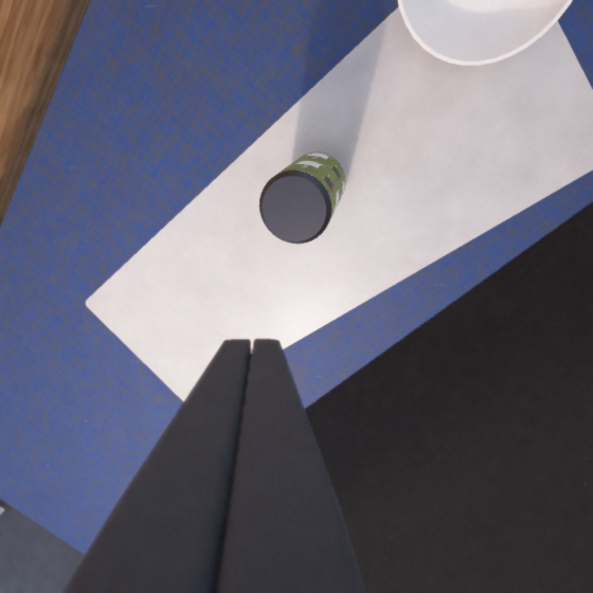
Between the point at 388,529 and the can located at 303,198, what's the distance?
Around 65.0 centimetres

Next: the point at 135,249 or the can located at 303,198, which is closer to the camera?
The can located at 303,198

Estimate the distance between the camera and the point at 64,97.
Around 46.9 centimetres

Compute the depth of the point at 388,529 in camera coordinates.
Around 70.9 centimetres

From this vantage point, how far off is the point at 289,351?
Around 57.0 centimetres

